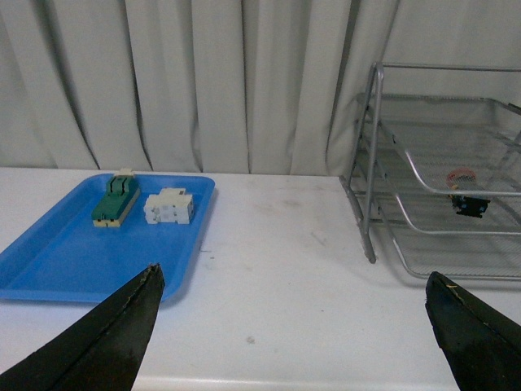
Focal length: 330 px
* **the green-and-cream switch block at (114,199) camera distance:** 577 millimeters
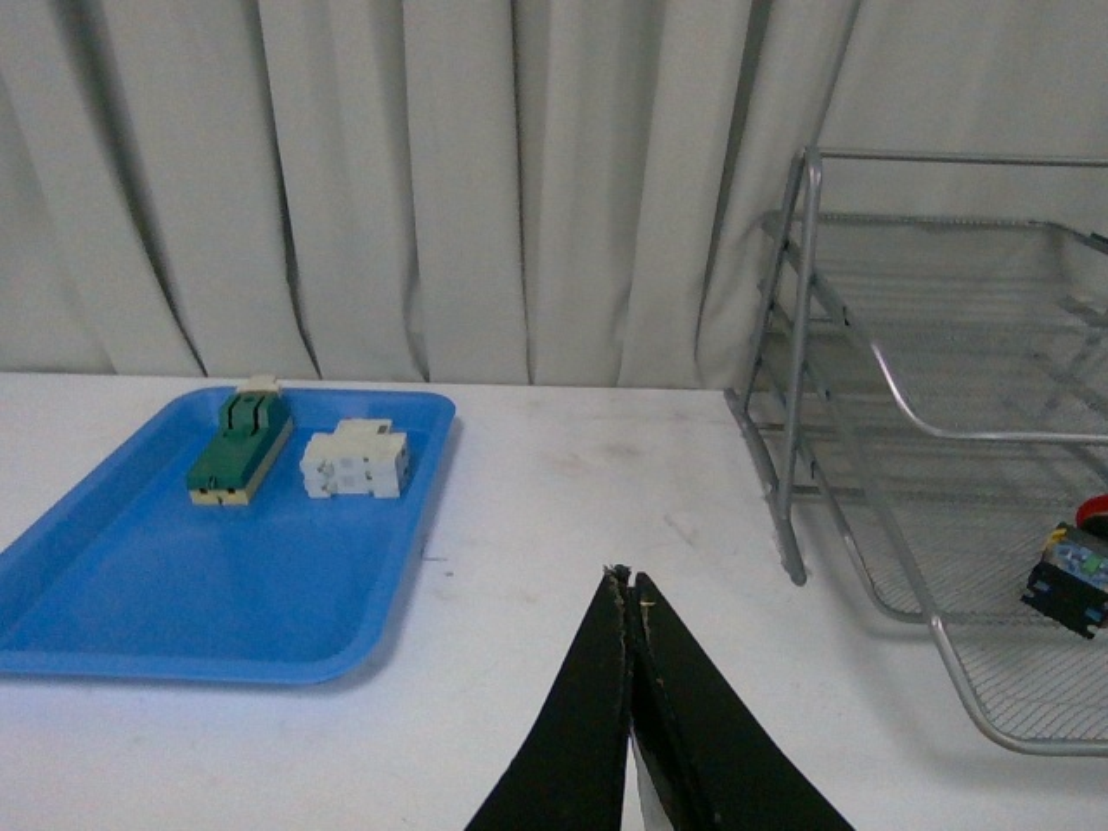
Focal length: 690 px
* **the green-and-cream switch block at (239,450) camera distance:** 559 millimeters
